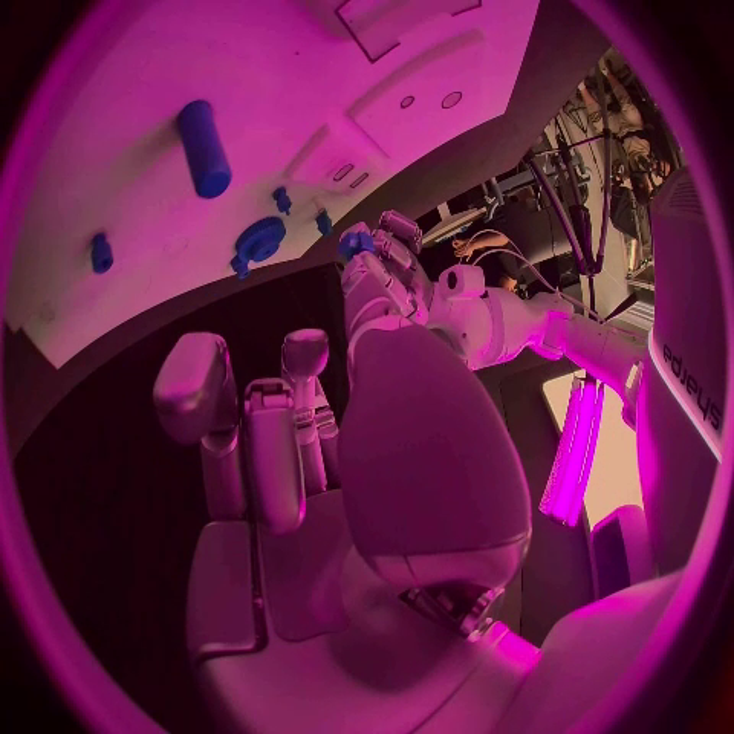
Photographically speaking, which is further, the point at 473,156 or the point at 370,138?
the point at 473,156

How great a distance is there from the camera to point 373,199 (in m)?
0.309

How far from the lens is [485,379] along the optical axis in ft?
7.618

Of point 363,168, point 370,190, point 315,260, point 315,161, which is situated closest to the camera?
point 315,161

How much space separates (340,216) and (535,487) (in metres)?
1.935

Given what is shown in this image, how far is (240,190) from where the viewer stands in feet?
0.413

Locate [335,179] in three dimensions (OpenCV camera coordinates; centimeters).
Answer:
(-2.8, -15.8, 18.2)

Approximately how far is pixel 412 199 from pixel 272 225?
1.122ft

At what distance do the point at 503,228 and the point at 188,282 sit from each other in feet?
5.686

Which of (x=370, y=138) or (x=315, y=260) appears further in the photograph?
(x=315, y=260)

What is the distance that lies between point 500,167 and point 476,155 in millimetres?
208

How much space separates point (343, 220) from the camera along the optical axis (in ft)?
1.100

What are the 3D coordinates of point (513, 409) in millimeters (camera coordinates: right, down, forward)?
(1618, 363, 1834)

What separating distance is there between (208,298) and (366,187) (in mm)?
278

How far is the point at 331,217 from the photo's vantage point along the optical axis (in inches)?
11.41

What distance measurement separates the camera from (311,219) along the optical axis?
0.259 meters

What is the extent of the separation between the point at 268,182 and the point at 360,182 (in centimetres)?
11.9

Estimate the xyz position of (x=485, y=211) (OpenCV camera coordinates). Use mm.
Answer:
(865, -871, 1128)

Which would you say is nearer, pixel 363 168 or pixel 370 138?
pixel 370 138

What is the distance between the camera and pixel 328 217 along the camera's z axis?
260mm

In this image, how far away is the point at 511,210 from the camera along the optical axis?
1.064m

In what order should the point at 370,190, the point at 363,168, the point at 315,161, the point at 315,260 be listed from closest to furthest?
the point at 315,161 → the point at 363,168 → the point at 370,190 → the point at 315,260

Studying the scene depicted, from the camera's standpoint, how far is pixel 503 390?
6.804ft
